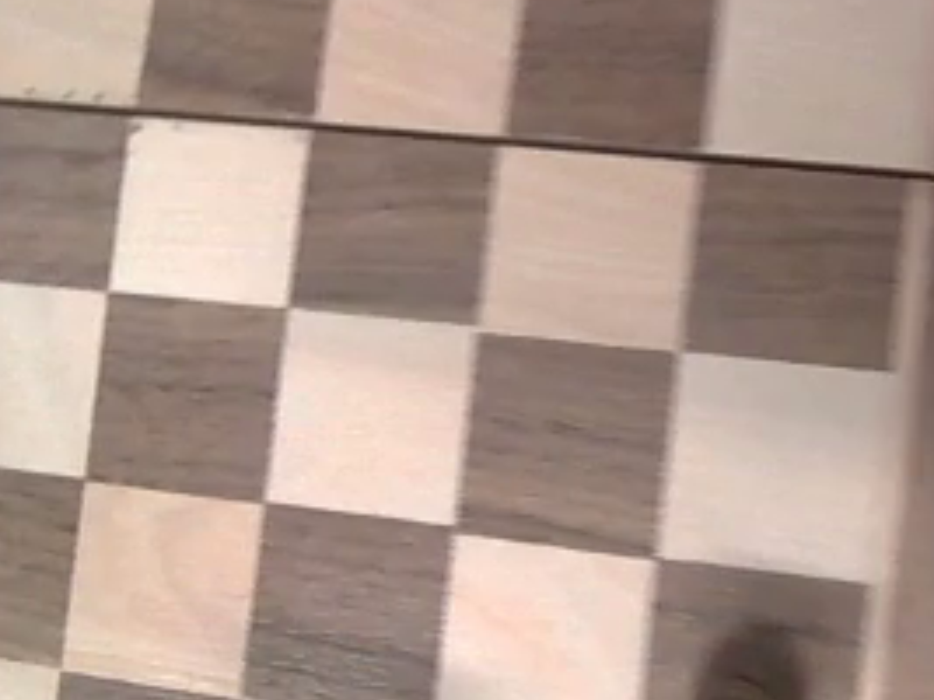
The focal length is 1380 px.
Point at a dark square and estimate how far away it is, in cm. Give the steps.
Pixel: (348, 614)
Endpoints: (257, 604), (438, 626)
Size in pixels = √((438 - 257)² + (626 - 604)²) = 182 px
Real size ≈ 2.8 cm
Depth = focal length × real size / size in pixels = 1380 × 2.8 / 182 = 21.2 cm
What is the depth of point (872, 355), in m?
0.19
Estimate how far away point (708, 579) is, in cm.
19.5
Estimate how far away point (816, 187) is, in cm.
19.7
